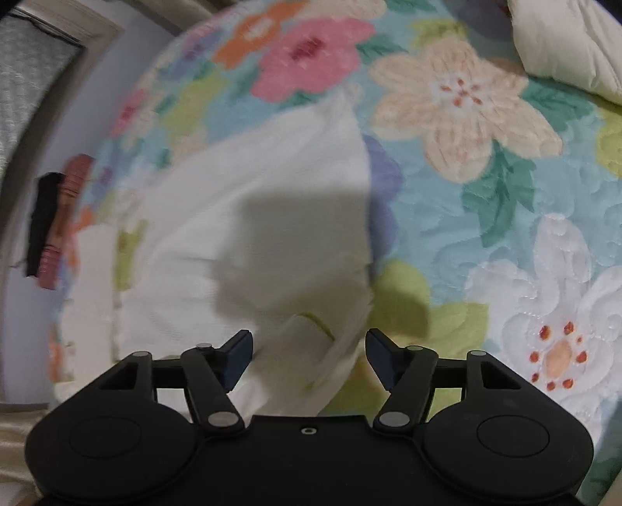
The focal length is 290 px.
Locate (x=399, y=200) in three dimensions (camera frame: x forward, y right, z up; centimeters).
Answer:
(18.8, 6.1, 4.7)

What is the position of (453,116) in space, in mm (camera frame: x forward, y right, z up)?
(178, 108, 114)

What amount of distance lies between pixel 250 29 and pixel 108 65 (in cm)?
94.9

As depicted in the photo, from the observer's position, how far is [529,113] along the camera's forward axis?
143 millimetres

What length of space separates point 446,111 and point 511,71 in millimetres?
85

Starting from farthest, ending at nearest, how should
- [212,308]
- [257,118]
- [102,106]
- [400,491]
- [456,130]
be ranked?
[102,106] > [257,118] > [212,308] > [456,130] > [400,491]

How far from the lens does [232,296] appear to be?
220mm

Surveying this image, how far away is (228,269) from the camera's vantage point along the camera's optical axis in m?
0.227

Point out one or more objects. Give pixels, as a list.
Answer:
- white quilted cover (571, 42)

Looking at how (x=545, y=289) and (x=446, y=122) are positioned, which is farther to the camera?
(x=446, y=122)

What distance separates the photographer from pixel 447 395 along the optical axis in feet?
0.447

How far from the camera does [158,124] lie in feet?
1.449

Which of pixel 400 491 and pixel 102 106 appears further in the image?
pixel 102 106

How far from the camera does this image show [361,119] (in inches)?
8.27

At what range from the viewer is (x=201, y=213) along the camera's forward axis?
0.261m

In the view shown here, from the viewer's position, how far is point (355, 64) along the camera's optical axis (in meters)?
0.229

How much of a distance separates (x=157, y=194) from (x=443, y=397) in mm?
374

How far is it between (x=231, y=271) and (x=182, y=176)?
160 mm
